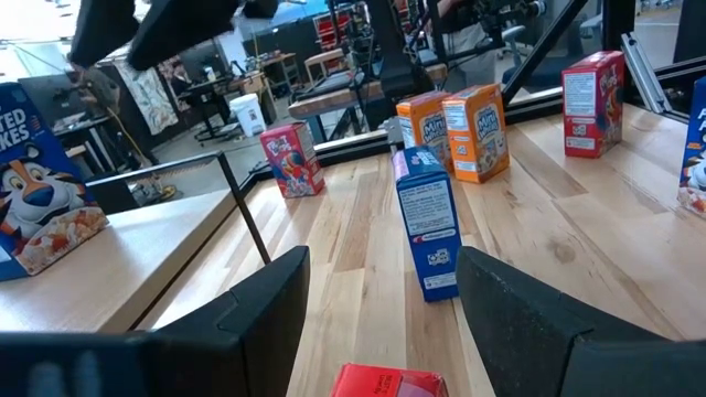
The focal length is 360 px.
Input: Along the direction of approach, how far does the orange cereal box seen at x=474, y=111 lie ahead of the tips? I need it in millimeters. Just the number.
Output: 386
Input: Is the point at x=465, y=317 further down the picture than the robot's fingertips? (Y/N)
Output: Y
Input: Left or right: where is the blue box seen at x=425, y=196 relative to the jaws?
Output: right
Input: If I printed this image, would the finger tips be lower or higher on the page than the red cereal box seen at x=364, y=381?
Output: higher
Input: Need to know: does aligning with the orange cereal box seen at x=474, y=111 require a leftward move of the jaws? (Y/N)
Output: N
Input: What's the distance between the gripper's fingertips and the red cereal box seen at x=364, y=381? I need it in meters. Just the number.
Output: 0.045
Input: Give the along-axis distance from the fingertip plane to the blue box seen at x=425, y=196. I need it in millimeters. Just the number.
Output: 168
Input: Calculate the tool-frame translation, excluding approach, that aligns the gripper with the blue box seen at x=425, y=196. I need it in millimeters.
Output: right by 44, down by 37
